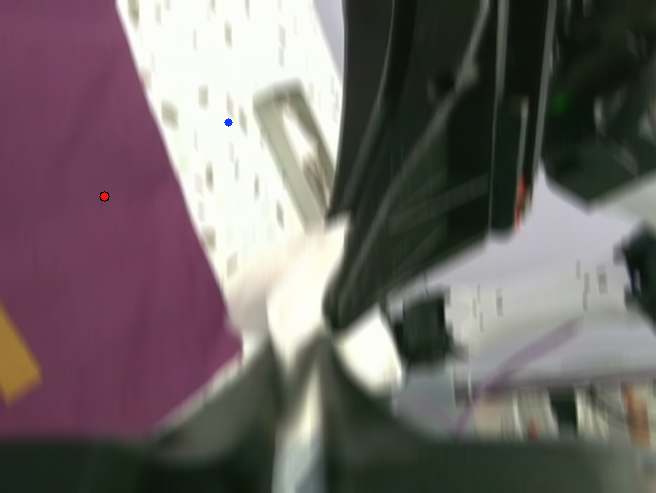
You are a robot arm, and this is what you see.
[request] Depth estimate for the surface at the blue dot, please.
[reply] 532 mm
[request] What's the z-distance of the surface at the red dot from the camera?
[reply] 372 mm
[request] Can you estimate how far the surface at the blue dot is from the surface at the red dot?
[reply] 201 mm
